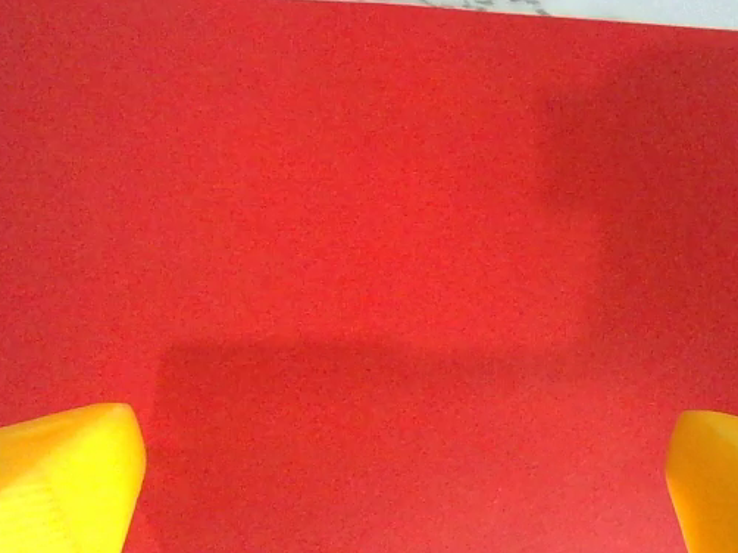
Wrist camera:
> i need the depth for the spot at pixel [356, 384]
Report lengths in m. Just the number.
0.119
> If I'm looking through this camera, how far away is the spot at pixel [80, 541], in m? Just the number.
0.081
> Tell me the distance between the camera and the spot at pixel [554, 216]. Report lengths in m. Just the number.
0.117
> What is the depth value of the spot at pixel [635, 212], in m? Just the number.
0.118
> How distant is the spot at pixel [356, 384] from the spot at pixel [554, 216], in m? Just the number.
0.054
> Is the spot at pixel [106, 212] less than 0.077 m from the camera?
No.
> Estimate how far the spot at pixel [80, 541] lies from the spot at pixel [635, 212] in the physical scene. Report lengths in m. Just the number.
0.114
